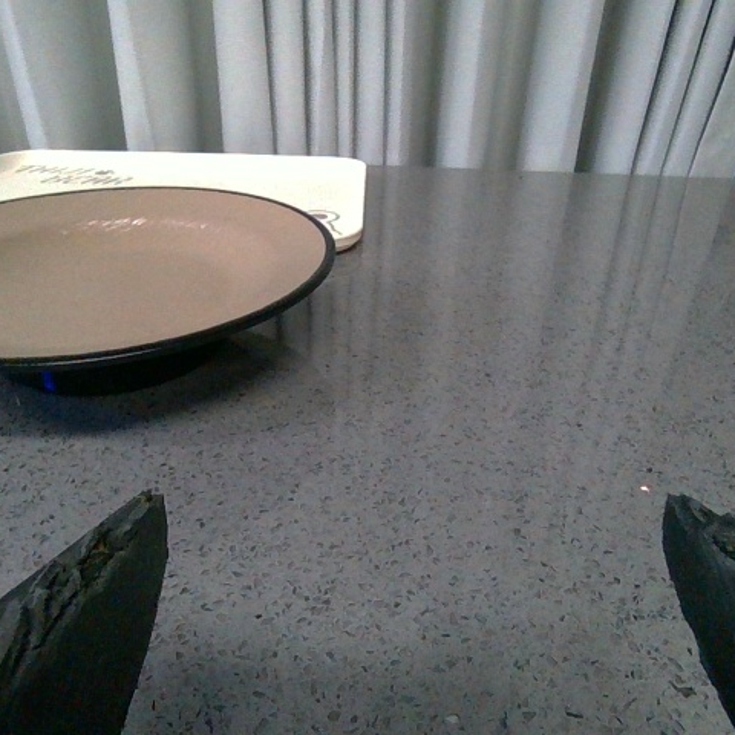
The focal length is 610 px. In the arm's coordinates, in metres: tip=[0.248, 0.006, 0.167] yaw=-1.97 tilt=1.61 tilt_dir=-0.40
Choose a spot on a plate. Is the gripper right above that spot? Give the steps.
Plate: pixel (100, 276)
Spot straight below the gripper: below the image
Error right in the image ≈ -0.150 m
Error up in the image ≈ 0.246 m
Image right, in the arm's axes = (cos(yaw), sin(yaw)) = (cos(-1.97), sin(-1.97)) = (-0.389, -0.921)
Image up, in the arm's axes = (-sin(yaw), cos(yaw)) = (0.921, -0.389)
Move = error right × image right + error up × image up = -0.150 × (-0.389, -0.921) + 0.246 × (0.921, -0.389) = (0.285, 0.042) m
New position = tip + move = (0.248, 0.006) + (0.285, 0.042) = (0.533, 0.048) m
Length of the move = √(0.285² + 0.042²) = 0.288 m
Lined up (within 0.02 m)? 0.288 ≥ 0.02, so no
